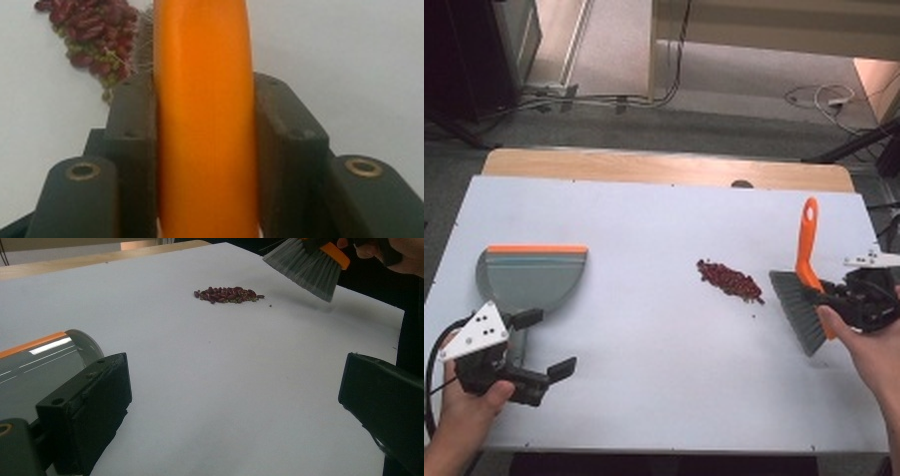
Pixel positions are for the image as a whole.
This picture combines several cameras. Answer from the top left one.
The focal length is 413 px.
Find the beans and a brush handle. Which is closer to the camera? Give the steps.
Beans: pixel (91, 27), depth ≈ 23.9 cm
Brush handle: pixel (203, 74), depth ≈ 8.7 cm
Comparison: 8.7 < 23.9
Closer: brush handle
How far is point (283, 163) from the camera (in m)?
0.076
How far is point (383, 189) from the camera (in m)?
0.067
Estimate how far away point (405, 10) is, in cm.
22.1
